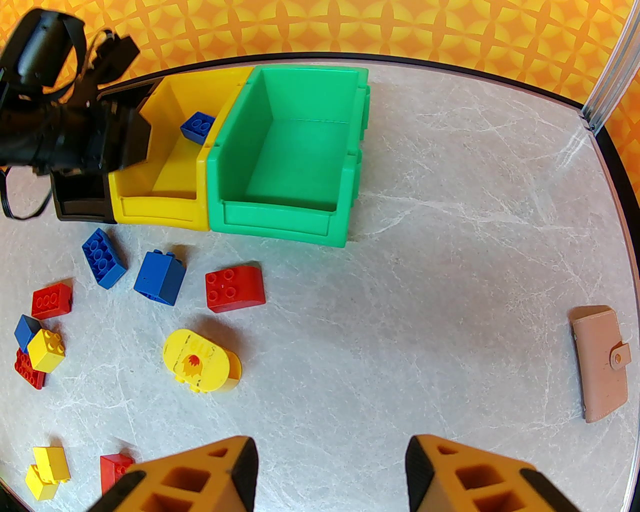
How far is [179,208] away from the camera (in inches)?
11.11

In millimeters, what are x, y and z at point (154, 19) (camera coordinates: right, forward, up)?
(-272, 357, 410)

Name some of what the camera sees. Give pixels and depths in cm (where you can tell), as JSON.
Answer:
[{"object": "green container", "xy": [280, 225], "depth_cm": 26.9}, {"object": "tan wallet", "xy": [602, 363]}, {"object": "round yellow lego", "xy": [199, 363], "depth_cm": 24.1}]

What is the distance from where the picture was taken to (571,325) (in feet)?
0.843

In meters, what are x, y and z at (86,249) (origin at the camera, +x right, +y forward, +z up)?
(-0.264, 0.303, 0.027)

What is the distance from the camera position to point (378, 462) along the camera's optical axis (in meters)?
0.234

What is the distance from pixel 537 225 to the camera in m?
0.297

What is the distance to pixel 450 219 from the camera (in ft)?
1.001

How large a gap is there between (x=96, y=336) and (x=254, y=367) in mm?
183

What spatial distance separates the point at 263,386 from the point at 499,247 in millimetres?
251

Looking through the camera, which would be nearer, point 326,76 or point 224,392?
point 224,392

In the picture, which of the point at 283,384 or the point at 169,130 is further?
the point at 169,130

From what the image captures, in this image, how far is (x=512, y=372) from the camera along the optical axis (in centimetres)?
24.9

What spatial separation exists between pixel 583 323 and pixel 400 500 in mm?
230

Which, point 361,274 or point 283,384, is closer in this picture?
point 283,384

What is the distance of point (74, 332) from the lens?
0.954 ft

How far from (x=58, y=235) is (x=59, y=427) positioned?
0.252 metres

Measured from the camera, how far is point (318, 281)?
292 mm
